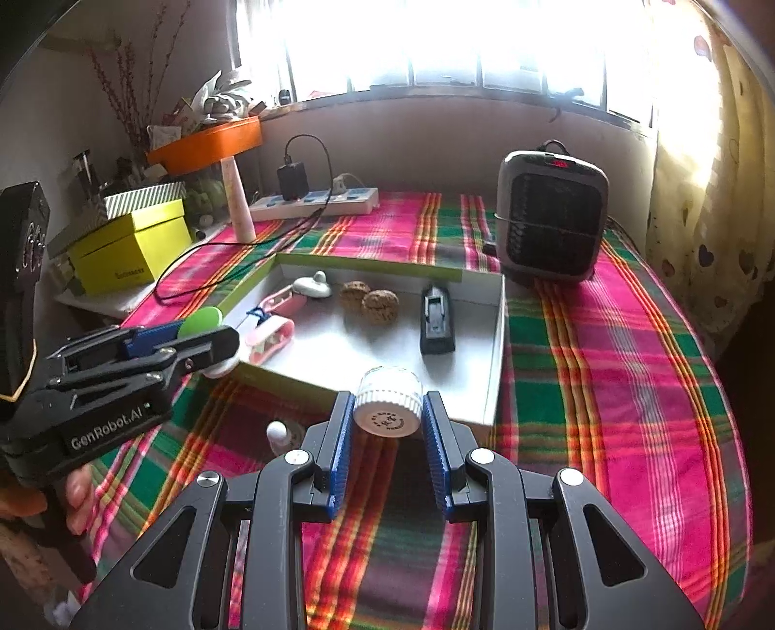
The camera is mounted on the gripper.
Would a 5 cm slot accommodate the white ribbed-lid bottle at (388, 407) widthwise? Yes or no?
Yes
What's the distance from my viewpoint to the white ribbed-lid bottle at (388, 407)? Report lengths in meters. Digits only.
0.10
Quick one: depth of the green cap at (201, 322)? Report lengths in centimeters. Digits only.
15
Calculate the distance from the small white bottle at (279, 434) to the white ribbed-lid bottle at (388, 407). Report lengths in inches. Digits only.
3
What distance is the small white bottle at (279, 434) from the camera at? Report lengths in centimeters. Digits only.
16
